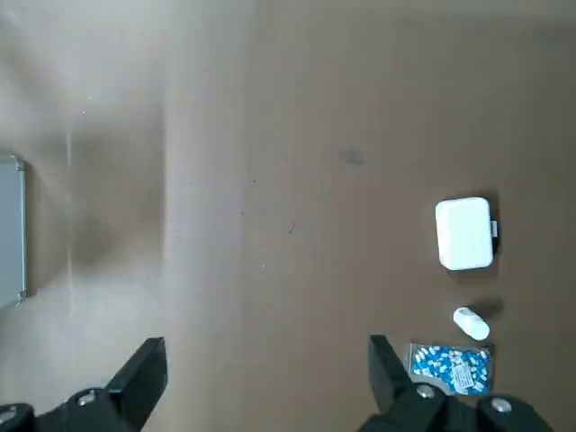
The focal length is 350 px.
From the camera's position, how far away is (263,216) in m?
0.570

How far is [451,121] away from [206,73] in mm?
393

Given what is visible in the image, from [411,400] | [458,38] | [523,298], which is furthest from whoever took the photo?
[523,298]

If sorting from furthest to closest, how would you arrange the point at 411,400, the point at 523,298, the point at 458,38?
1. the point at 523,298
2. the point at 458,38
3. the point at 411,400

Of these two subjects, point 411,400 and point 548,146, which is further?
point 548,146

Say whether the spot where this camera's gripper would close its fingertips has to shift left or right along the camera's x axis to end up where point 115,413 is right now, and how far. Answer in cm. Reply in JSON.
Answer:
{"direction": "left", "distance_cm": 3.7}

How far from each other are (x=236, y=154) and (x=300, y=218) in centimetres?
14.6

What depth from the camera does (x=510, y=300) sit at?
570 mm

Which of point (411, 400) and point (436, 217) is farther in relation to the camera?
point (436, 217)

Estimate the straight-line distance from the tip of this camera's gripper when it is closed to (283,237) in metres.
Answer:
0.418

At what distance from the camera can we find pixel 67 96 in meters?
0.562

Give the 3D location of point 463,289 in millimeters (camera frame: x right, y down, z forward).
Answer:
(286, 118, 571)

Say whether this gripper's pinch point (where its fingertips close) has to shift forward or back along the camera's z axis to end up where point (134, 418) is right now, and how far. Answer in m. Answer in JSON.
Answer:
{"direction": "back", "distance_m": 0.044}

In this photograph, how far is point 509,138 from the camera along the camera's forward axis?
543 mm

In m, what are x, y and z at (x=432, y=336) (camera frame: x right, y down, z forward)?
(0.240, 0.199, 0.581)

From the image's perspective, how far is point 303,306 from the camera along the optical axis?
584mm

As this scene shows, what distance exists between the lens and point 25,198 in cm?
58.0

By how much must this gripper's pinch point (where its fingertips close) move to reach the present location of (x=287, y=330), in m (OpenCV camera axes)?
(0.006, 0.137, 0.434)

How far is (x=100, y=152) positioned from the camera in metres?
0.569

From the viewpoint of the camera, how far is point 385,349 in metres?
0.122

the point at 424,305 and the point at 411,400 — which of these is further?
the point at 424,305

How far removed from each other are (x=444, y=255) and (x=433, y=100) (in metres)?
0.243

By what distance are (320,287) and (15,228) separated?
0.507 metres

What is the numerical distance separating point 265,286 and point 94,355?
0.329 metres

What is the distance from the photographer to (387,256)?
570 mm

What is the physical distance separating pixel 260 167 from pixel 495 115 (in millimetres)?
378

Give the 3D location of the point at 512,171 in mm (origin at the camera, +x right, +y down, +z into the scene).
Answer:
(354, -73, 548)
